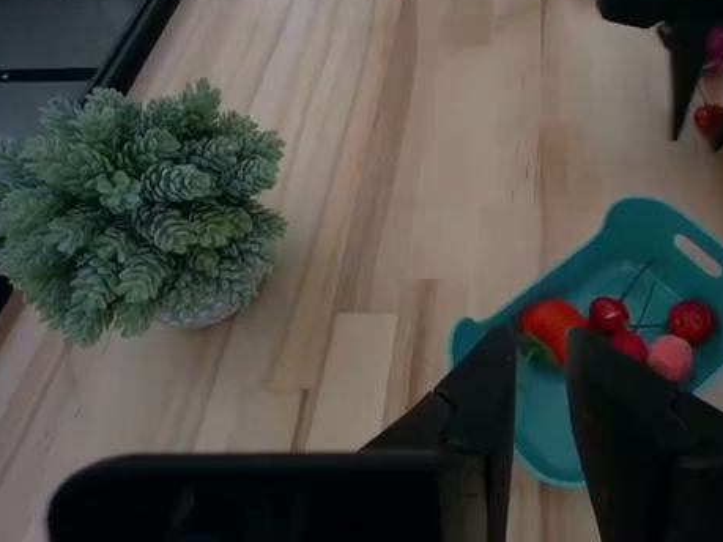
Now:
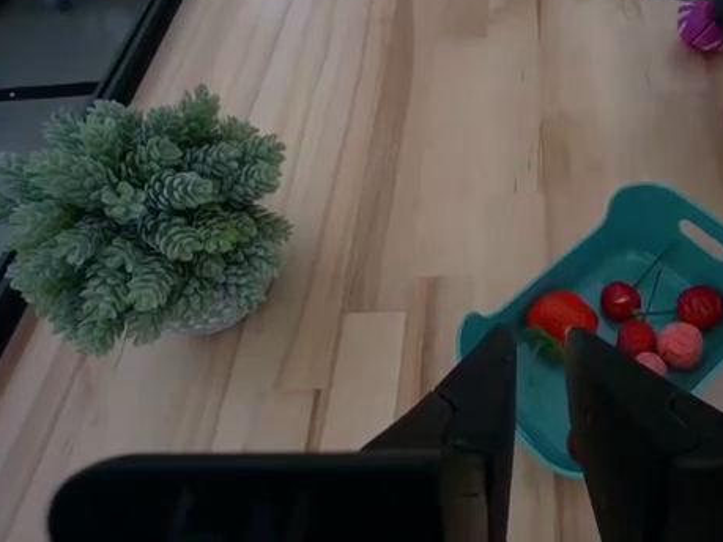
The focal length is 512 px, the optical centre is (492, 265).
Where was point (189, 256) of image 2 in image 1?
[183, 249]
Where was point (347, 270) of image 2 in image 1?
[340, 269]
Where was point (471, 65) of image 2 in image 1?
[473, 71]
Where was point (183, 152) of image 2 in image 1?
[181, 144]
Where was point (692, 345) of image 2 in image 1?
[682, 359]
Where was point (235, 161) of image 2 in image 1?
[234, 156]
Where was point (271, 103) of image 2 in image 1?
[271, 99]
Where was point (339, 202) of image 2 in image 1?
[335, 201]
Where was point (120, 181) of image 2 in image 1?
[116, 171]
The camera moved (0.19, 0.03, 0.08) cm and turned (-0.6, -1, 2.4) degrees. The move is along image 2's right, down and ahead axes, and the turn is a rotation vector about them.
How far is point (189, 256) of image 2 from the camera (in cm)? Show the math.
In image 1: (183, 249)
Lens distortion: small
Without the rotation = (183, 249) rotated by (0.6, 1, -2.4) degrees = (194, 256)
Parallax in x = 194 - 189 = 5 px, too small to triangulate
Estimated depth ≈ 25.2 cm
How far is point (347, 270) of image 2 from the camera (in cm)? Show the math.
In image 1: (340, 269)
Lens distortion: small
Without the rotation = (340, 269) rotated by (0.6, 1, -2.4) degrees = (350, 270)
Parallax in x = 350 - 347 = 3 px, too small to triangulate
Estimated depth ≈ 35.2 cm
